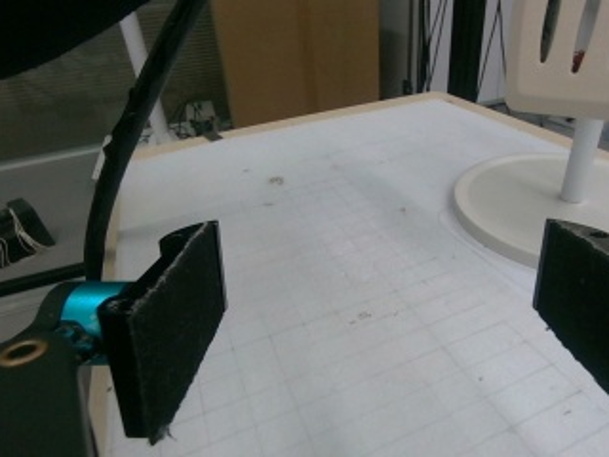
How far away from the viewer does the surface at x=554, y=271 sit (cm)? 8.9
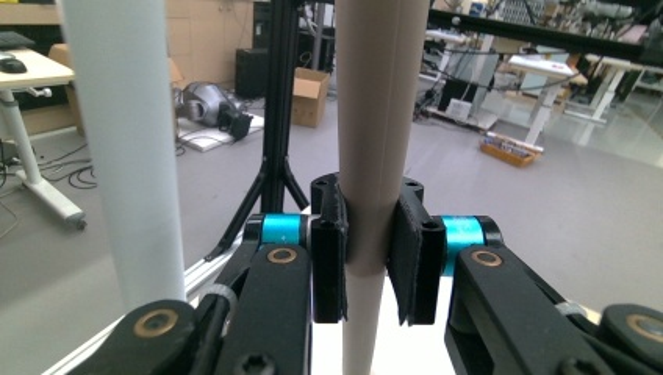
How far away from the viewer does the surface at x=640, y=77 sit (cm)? 546.2
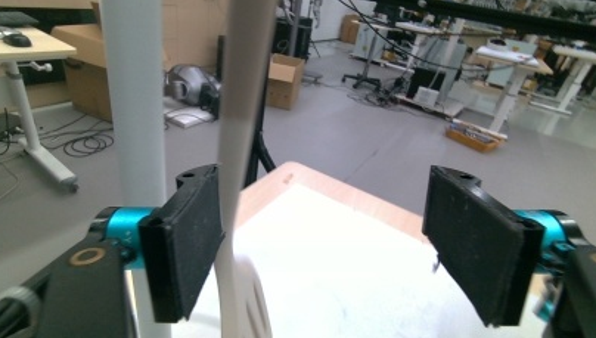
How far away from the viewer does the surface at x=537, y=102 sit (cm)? 435.6
